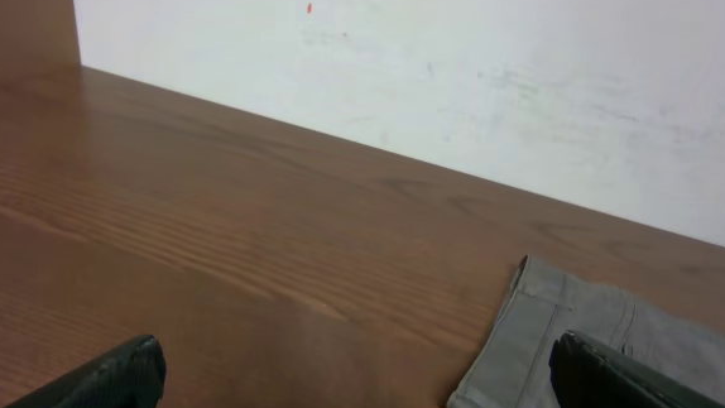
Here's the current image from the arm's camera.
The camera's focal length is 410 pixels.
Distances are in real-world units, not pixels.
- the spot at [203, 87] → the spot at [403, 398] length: 0.521 metres
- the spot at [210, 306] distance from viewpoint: 0.296 metres
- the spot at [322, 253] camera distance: 0.379 metres
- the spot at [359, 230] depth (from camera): 0.422 metres
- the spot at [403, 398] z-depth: 0.271 metres
